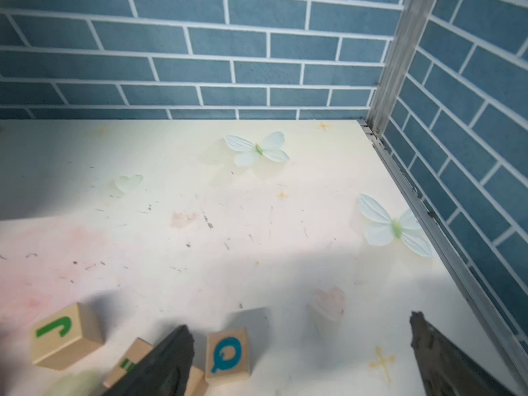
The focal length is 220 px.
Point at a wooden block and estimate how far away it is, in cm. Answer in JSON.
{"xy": [65, 335], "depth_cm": 16.5}
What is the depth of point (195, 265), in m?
0.240
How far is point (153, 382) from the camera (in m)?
0.070
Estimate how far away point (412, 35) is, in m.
0.376
